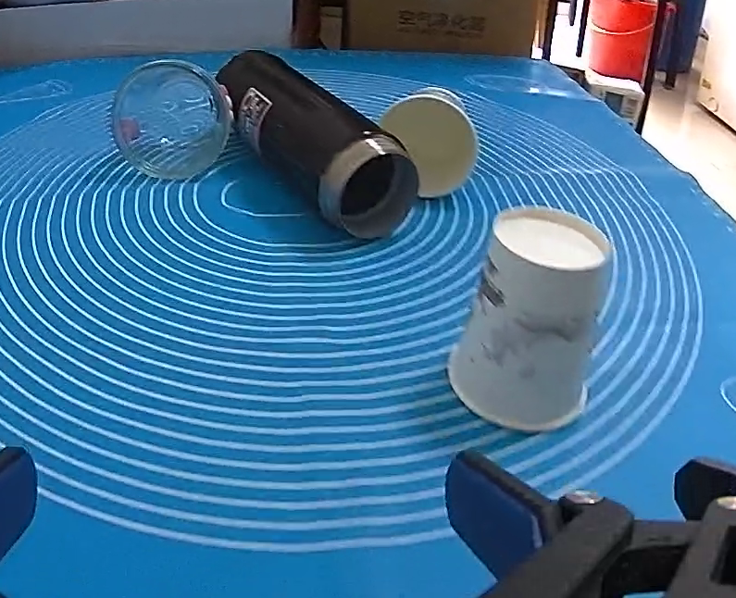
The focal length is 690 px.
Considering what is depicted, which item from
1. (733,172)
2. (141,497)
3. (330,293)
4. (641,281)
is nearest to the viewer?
(141,497)

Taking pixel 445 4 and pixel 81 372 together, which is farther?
pixel 445 4

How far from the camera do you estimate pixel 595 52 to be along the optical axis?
90.08 inches

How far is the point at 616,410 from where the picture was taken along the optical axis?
1.036 feet

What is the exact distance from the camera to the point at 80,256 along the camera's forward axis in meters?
0.380

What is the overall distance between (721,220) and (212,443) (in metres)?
0.425

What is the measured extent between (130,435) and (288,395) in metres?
0.072

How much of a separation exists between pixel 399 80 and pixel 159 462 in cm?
51.0

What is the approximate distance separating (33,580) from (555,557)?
0.205 meters

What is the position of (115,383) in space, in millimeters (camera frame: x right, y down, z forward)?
(-115, 39, 300)

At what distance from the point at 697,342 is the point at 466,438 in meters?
0.166

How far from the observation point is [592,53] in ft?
7.599

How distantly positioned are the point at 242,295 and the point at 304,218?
0.289ft

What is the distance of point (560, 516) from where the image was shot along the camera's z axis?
10.5cm

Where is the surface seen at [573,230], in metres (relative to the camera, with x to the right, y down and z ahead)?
(0.089, -0.029, 0.288)

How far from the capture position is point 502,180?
0.498 meters

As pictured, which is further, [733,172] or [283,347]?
[733,172]

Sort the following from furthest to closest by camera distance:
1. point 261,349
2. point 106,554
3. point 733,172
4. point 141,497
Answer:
point 733,172, point 261,349, point 141,497, point 106,554

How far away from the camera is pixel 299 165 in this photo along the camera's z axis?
410 mm

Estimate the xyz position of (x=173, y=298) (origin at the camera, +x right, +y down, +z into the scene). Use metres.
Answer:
(-0.103, 0.000, 0.356)

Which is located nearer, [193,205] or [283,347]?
[283,347]

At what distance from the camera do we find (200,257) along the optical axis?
39.0 centimetres

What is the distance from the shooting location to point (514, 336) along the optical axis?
28.2cm
